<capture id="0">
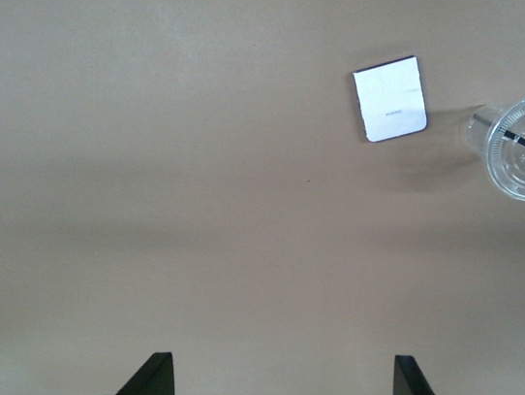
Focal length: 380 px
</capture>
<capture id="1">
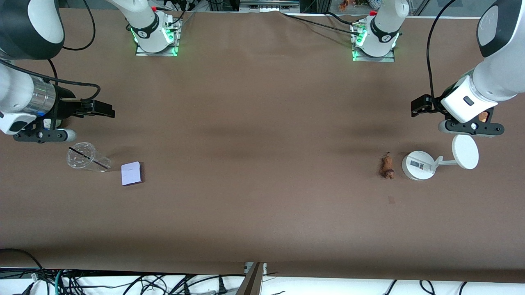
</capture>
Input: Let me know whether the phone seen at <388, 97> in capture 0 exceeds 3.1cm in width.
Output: yes
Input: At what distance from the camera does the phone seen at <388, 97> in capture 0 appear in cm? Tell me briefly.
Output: 45.2cm from the camera.
